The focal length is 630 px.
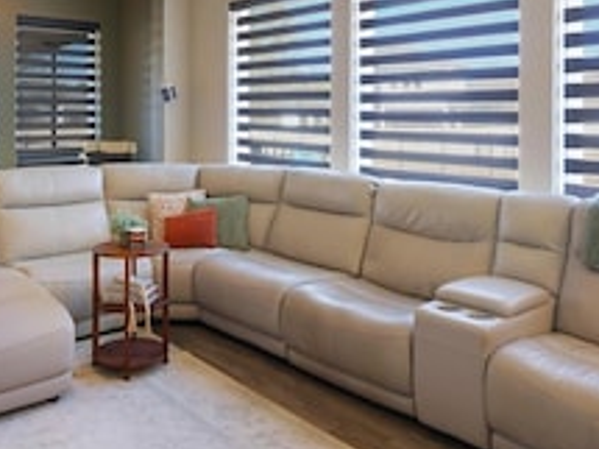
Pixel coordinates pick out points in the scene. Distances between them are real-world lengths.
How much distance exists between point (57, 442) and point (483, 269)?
2.18 metres

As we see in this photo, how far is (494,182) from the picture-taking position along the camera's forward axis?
3838mm

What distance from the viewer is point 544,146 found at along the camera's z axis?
351 cm

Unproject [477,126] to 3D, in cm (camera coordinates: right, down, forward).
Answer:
(105, -61, 383)

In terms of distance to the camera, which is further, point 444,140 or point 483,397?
point 444,140

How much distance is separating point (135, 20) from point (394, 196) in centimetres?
387

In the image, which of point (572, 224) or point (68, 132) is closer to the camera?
point (572, 224)

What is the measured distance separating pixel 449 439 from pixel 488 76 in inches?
77.4

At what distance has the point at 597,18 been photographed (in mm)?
3232

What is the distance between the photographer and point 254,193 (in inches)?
185

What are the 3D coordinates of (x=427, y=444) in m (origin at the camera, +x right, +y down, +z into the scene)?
(0.53, 0.90, 2.97)

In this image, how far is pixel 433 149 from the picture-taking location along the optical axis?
13.5 feet

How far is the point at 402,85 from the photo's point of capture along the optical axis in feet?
13.9

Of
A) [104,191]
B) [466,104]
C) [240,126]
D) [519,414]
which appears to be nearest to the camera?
[519,414]

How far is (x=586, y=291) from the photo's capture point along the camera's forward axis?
9.92 ft

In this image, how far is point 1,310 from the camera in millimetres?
3050

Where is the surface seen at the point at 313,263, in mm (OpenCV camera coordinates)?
(72, 208, 4207)

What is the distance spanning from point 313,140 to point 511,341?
8.04 ft

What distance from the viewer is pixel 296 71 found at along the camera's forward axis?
4900 mm

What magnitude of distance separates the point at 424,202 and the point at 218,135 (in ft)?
8.09

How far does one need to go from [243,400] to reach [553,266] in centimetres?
161

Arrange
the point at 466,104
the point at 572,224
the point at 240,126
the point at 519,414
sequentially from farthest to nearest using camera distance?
1. the point at 240,126
2. the point at 466,104
3. the point at 572,224
4. the point at 519,414
